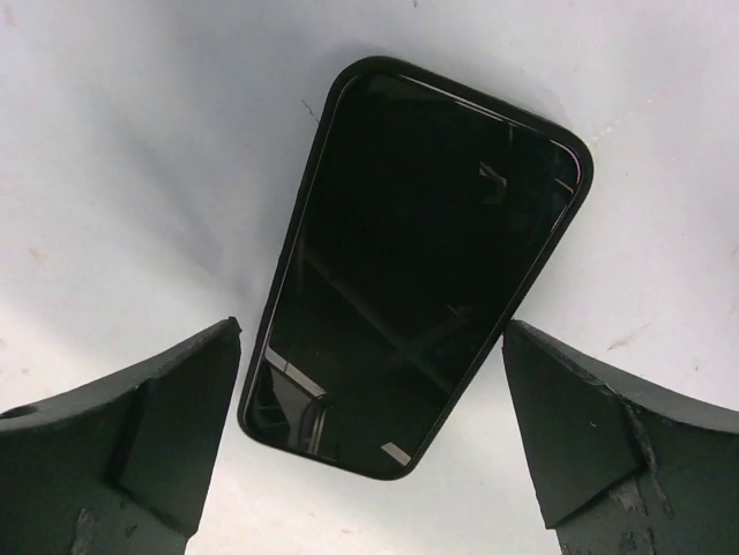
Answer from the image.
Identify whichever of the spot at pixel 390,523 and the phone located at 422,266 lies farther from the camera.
The spot at pixel 390,523
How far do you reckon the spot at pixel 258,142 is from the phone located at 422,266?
Approx. 6.3 centimetres
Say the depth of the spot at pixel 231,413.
Approx. 19.7 centimetres
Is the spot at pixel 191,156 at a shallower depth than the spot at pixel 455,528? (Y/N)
Y
